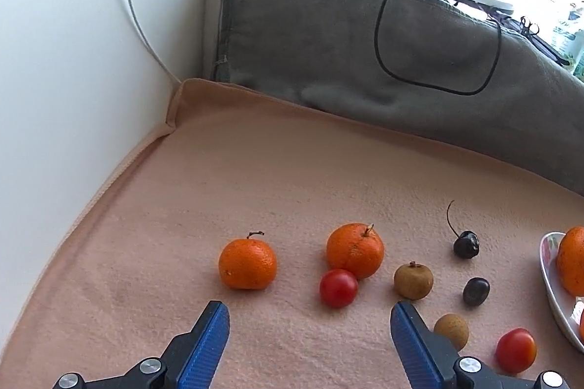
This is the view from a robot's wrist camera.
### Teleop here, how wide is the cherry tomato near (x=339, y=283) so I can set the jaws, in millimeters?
approximately 25 millimeters

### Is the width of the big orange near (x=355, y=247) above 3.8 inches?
no

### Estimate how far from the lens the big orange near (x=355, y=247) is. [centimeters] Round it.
approximately 20 centimeters

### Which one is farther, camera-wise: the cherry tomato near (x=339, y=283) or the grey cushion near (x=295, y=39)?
the grey cushion

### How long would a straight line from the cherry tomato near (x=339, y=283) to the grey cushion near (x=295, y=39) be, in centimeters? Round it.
approximately 29 centimeters

